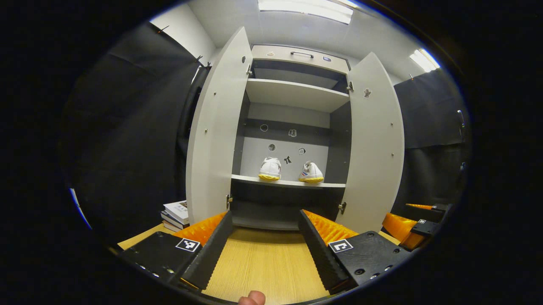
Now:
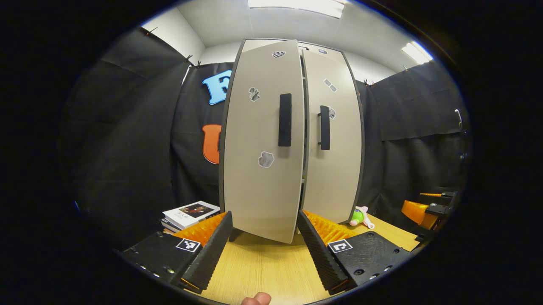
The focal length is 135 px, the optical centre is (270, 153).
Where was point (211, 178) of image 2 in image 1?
hidden
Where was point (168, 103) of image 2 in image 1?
[177, 101]
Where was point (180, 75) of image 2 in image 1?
[189, 74]
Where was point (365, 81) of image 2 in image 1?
hidden
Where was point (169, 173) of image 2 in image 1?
[173, 169]
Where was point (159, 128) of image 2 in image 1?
[167, 125]
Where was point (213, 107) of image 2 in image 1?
hidden
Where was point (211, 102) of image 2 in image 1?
hidden
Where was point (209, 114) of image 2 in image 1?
hidden
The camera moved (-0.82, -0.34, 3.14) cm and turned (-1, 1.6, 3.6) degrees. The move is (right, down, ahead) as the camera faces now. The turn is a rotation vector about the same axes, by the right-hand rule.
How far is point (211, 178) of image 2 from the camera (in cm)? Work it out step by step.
Match in image 1: hidden, so can't triangulate
Estimated depth ~ 83.3 cm
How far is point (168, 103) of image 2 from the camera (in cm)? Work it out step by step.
Match in image 1: (177, 101)
Lens distortion: too large to triangulate
Estimated depth ~ 70.2 cm
